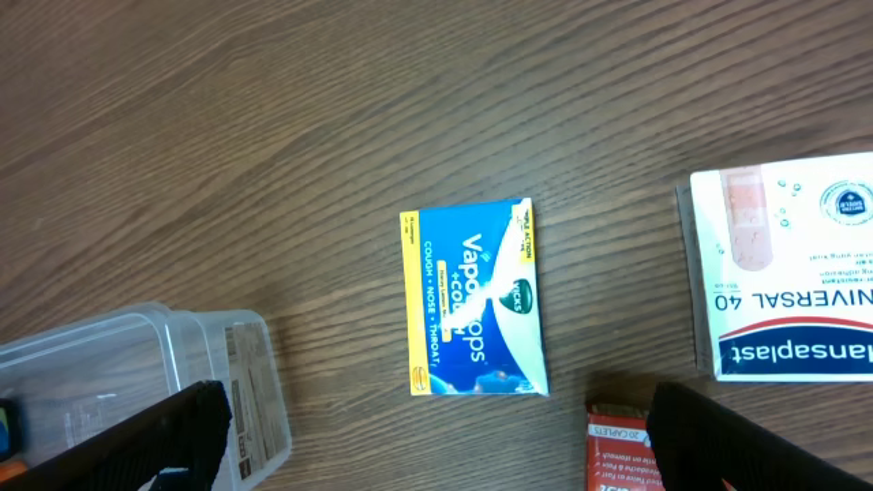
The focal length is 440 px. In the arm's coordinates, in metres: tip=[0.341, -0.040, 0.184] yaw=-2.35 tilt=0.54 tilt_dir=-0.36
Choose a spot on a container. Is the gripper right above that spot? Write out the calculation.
Container: at (92, 370)
Spot straight below the gripper: (501, 321)
Gap right in the picture ≈ -0.345 m
Gap up in the picture ≈ -0.059 m
Picture right, in the arm's axes = (cos(yaw), sin(yaw)) = (cos(-2.35), sin(-2.35)) = (-0.703, -0.711)
Picture up, in the arm's axes = (-sin(yaw), cos(yaw)) = (0.711, -0.703)
Move = gap right * picture right + gap up * picture up = -0.345 * (-0.703, -0.711) + (-0.059) * (0.711, -0.703) = (0.201, 0.287) m
New position = tip + move = (0.341, -0.040) + (0.201, 0.287) = (0.542, 0.247) m
Length of the move = sqrt(0.201^2 + 0.287^2) = 0.350 m
Lined up (within 0.02 m)? 0.350 >= 0.02, so no
